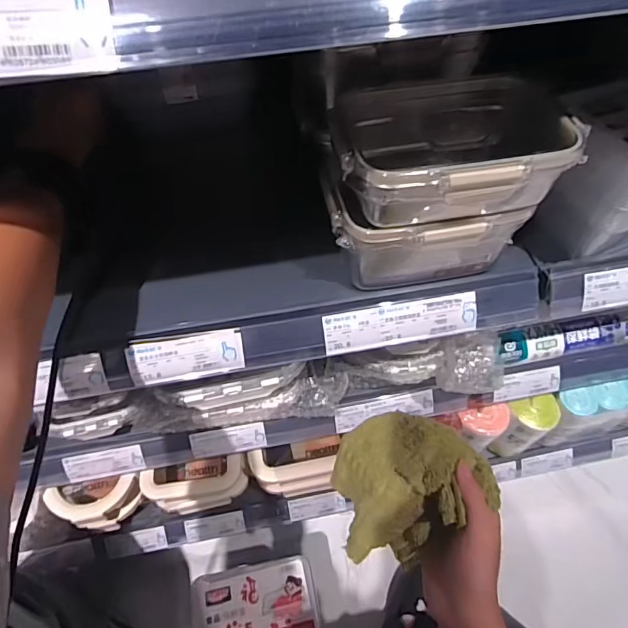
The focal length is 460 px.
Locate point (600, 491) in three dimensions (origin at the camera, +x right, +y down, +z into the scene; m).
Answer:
(0.558, 0.345, 0.923)

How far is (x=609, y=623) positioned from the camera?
813mm

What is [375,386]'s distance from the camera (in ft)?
1.989

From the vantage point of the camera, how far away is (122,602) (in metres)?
0.804

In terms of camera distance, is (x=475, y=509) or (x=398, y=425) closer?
(x=475, y=509)

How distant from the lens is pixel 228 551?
0.892m

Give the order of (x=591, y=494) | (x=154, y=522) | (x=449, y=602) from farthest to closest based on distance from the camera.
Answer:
(x=591, y=494)
(x=154, y=522)
(x=449, y=602)

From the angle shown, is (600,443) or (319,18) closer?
(319,18)

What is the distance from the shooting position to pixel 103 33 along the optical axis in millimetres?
178

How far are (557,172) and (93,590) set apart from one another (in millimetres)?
909

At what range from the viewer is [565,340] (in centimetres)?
61.1

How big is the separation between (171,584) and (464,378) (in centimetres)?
68.1

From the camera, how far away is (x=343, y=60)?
14.95 inches

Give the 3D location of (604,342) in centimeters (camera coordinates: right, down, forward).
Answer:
(37.9, 3.7, 61.2)

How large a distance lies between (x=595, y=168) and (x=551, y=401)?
17.42 inches

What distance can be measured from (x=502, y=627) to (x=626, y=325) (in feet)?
1.422

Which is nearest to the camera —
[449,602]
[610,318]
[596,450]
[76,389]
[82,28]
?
[82,28]

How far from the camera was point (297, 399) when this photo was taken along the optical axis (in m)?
0.554

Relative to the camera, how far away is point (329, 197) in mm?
380

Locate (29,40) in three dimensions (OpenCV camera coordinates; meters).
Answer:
(-0.111, -0.107, 0.176)

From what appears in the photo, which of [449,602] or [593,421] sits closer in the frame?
[449,602]

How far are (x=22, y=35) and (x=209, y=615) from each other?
2.273ft

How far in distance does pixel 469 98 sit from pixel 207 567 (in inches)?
34.80
